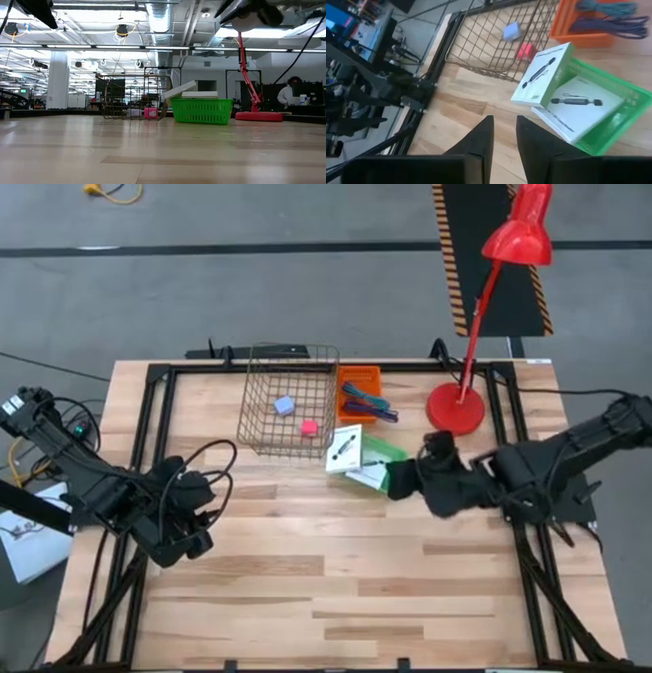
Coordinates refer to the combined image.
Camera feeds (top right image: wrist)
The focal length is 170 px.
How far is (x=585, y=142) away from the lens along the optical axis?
25.7cm

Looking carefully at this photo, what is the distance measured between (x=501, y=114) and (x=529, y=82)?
0.138m

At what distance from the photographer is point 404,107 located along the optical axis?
2.354 feet

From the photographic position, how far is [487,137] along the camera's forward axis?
0.241 feet

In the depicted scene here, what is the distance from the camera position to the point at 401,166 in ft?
0.117

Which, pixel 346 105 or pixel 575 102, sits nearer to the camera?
pixel 575 102

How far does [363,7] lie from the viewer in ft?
12.682

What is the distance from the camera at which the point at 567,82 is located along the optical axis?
30.6 cm

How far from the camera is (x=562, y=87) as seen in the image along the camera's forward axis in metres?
0.300

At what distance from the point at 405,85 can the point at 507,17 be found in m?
0.405

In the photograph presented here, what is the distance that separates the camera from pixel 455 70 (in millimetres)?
600

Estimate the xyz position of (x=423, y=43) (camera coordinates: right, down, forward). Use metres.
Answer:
(-1.200, -0.881, 2.981)

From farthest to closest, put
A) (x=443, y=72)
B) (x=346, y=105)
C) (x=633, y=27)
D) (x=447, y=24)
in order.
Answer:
(x=447, y=24) → (x=443, y=72) → (x=346, y=105) → (x=633, y=27)

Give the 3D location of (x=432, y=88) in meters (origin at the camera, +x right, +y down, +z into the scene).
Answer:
(-0.220, -0.017, 0.630)

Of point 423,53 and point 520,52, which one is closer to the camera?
point 520,52

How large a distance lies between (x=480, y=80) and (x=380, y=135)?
8.754 feet

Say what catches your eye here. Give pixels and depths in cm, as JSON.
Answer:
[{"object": "lilac cube", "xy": [510, 31], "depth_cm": 45.0}, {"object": "green basket", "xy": [611, 128], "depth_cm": 24.2}, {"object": "pink cube", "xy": [526, 50], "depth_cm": 38.9}]

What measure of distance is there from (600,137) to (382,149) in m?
0.620
